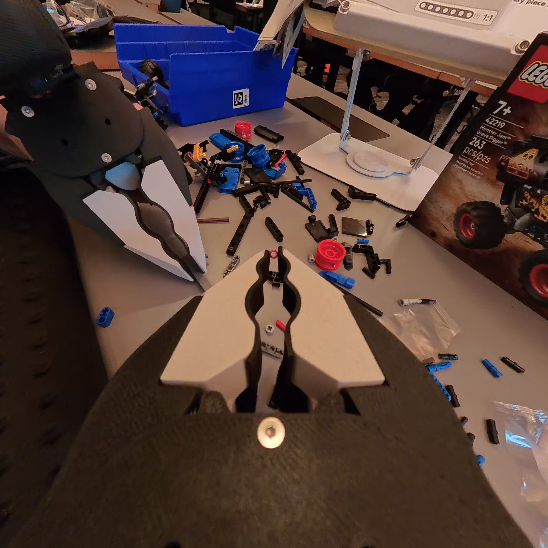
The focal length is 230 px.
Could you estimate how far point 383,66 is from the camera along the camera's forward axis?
152.5 cm

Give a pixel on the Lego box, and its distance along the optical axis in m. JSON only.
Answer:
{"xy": [504, 177], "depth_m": 0.224}

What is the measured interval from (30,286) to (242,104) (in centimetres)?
48.3

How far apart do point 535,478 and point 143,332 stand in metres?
0.310

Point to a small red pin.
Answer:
[273, 253]

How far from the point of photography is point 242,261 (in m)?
0.254

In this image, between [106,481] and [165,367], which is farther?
[165,367]

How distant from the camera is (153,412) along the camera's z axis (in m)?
0.056

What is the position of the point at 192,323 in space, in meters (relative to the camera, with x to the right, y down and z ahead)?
(-0.029, 0.018, 0.081)

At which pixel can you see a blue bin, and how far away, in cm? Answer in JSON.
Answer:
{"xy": [207, 74], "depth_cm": 39.2}

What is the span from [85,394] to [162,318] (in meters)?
0.071

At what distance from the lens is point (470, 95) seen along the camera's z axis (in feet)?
4.768

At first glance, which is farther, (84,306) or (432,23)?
(432,23)

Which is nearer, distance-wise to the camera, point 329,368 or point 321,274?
point 329,368

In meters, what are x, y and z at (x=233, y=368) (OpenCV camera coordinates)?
(-0.012, 0.028, 0.067)

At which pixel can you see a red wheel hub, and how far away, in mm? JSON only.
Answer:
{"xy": [330, 254], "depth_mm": 255}

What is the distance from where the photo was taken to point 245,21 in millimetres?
2146

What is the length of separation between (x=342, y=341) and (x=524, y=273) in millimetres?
299

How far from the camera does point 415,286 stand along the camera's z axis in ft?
0.845

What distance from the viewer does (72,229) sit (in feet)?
0.831

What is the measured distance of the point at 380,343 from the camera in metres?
0.075
